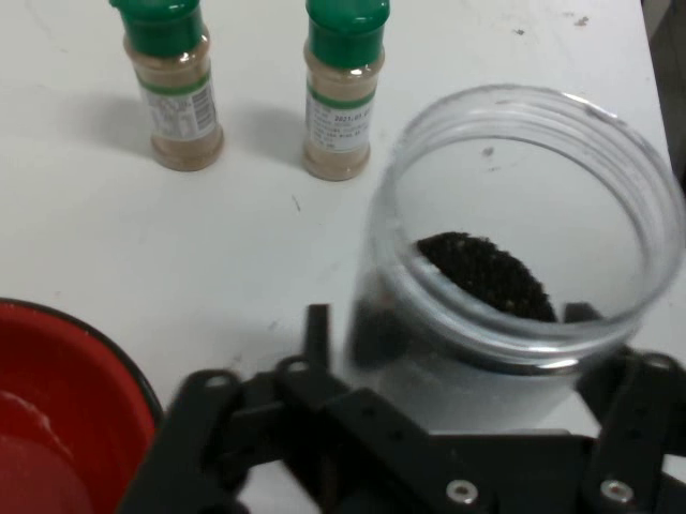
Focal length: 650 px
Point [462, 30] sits 420 mm from the camera.
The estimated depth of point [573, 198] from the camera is 160 mm.
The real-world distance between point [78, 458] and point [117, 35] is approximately 258 mm.
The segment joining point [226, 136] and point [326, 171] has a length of 62 mm.
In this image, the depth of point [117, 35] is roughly 395 mm.
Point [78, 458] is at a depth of 254 mm.
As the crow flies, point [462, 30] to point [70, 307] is 289 mm.
